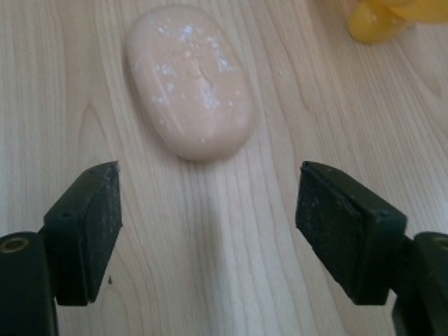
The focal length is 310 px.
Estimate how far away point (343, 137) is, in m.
0.184
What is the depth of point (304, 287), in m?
0.160
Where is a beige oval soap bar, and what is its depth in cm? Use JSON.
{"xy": [189, 76], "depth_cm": 15.3}
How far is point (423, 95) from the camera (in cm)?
19.8
